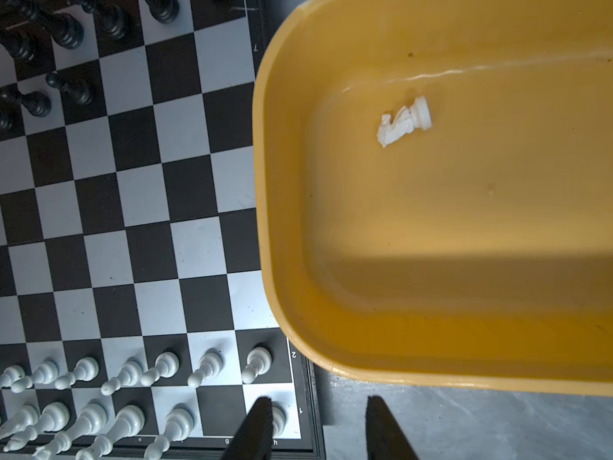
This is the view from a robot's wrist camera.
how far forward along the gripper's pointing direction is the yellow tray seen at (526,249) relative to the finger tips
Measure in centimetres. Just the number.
9.2

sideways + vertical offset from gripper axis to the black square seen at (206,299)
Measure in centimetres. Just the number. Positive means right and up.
[-7.3, -3.4]

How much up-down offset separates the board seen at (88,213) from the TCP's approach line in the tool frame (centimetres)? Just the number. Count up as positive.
1.1

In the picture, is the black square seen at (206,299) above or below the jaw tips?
above

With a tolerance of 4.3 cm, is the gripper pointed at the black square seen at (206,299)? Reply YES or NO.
NO

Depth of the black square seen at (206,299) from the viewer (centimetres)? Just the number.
19.9

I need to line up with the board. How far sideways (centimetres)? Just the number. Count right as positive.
-16.1

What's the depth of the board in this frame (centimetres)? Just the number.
21.1

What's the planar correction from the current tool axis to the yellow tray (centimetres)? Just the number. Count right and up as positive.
[12.5, 0.6]

